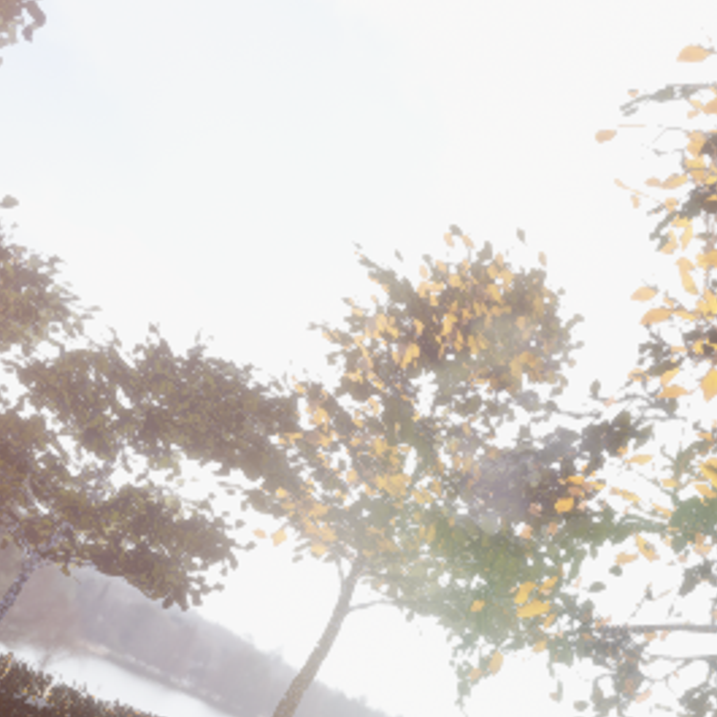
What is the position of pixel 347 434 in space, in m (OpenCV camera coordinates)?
(-0.20, 4.19, 46.43)

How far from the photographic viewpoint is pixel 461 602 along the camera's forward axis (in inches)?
1958

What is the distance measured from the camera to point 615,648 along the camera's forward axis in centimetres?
3156

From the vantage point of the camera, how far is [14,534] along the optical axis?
50234 millimetres

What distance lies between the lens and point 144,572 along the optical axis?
152 ft

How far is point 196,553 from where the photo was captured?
48.8 m

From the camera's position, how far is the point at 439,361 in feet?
165

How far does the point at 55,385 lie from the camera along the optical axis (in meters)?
45.5

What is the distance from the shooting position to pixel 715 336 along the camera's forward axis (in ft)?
81.4

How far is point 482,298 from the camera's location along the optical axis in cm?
4912
